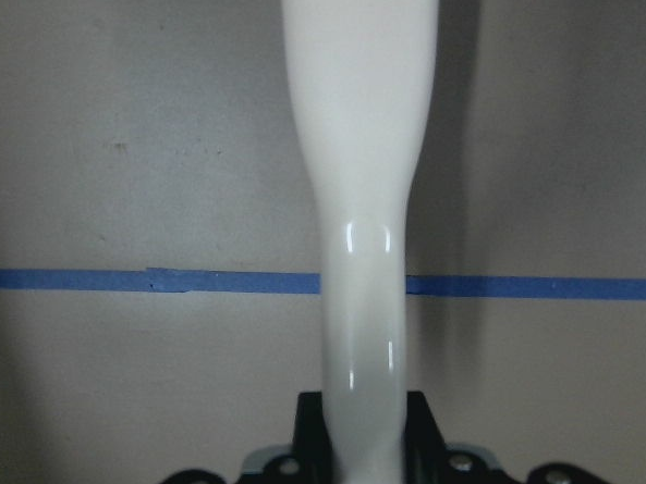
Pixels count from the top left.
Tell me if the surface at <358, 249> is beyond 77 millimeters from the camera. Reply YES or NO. YES
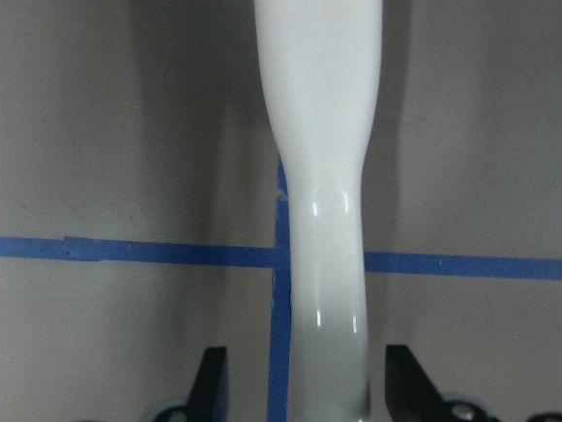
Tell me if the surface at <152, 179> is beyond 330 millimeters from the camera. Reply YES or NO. NO
